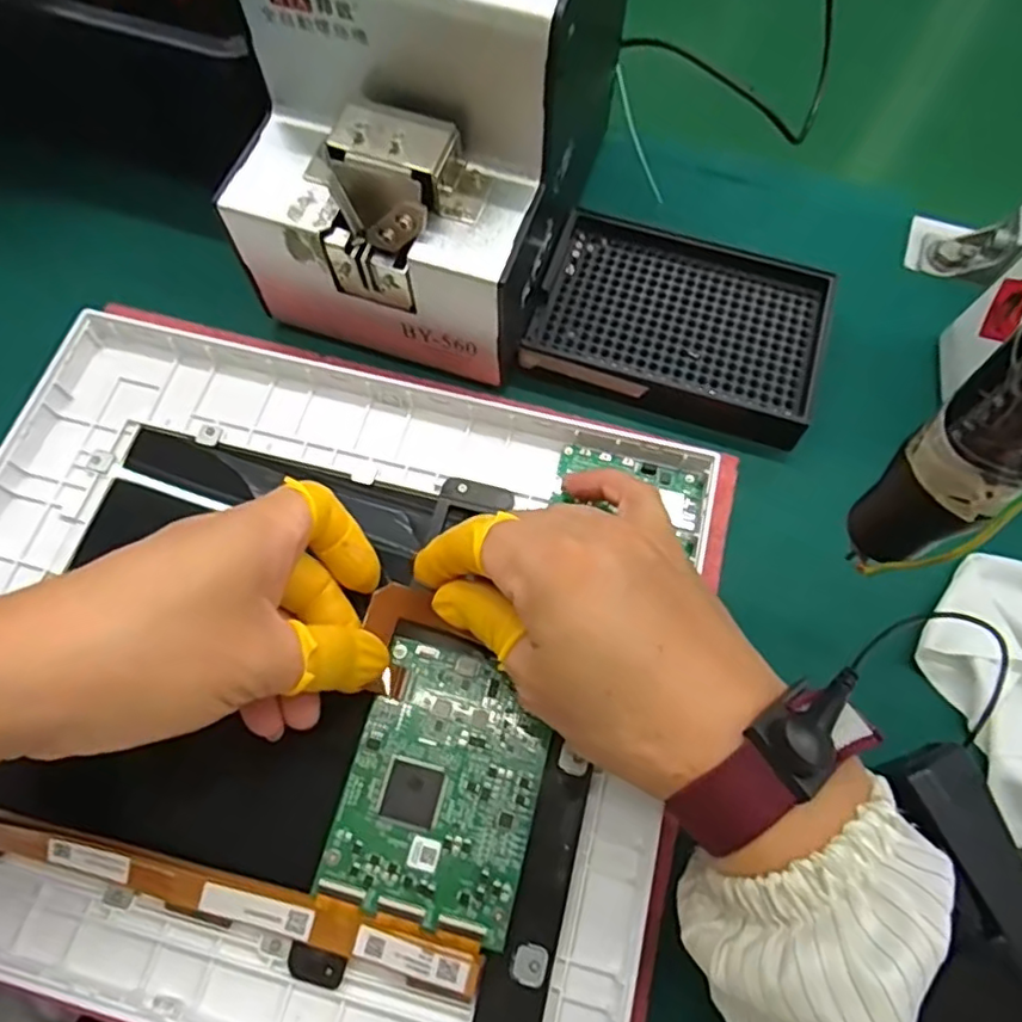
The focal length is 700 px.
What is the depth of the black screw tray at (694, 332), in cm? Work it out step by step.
Edges: (539, 287), (816, 365)
Physical size ≈ 14.2 cm
Size in the image = √((816 − 539)² + (365 − 287)²) = 288 px
Distance = focal length × physical size / size in the image = 700 × 14.2 / 288 = 34.5 cm
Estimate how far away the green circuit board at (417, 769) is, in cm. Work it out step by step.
Edges: (456, 638), (365, 911)
Physical size ≈ 10.7 cm
Size in the image = √((456 − 365)² + (911 − 638)²) = 288 px
Distance = focal length × physical size / size in the image = 700 × 10.7 / 288 = 26.0 cm
